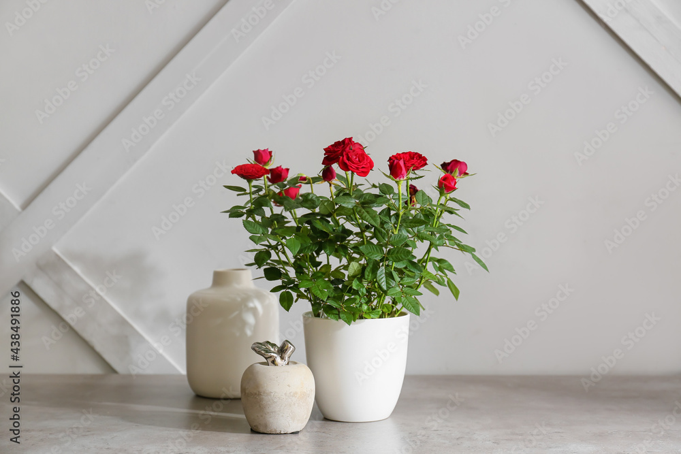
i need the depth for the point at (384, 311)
1012 millimetres
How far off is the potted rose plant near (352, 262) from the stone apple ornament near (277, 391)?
173 millimetres
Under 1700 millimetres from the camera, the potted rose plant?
yep
